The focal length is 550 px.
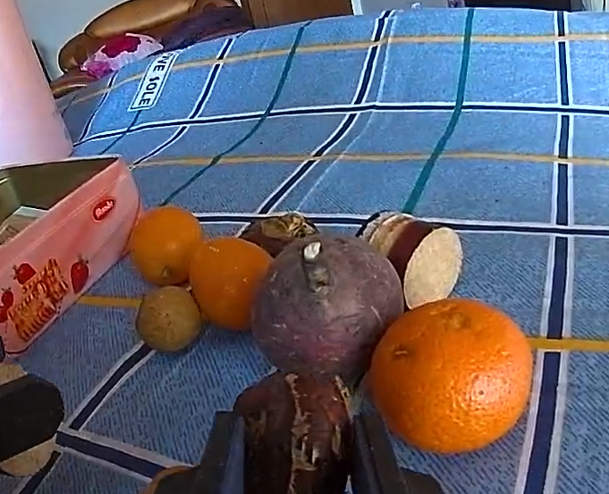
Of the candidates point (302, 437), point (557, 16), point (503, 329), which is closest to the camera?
point (302, 437)

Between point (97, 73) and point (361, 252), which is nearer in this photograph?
point (361, 252)

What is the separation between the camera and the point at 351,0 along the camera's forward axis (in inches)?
169.31

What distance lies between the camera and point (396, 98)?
40.3 centimetres

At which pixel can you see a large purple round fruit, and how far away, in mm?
[327, 306], 160 mm

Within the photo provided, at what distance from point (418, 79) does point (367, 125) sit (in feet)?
0.210

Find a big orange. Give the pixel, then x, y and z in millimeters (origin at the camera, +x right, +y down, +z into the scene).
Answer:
(452, 373), at (38, 32, 135)

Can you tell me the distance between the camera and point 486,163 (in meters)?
0.302

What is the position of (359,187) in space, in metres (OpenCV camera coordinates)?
(0.030, -0.034, 0.306)

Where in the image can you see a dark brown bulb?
(296, 454)

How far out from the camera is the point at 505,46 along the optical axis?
395 mm

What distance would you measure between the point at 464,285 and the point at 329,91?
0.265 metres

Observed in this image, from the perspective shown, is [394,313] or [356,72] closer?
[394,313]

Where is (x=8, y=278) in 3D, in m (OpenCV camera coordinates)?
(-0.137, 0.013, 0.228)

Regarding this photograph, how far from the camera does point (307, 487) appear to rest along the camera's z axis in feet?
0.333

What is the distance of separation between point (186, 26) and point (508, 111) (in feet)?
11.523

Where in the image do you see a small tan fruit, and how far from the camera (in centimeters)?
(171, 317), 20.4 centimeters

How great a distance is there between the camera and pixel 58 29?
3834 millimetres

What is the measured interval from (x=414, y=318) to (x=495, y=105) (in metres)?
0.267

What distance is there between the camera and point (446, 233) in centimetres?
19.8

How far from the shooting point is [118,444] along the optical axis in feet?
0.562
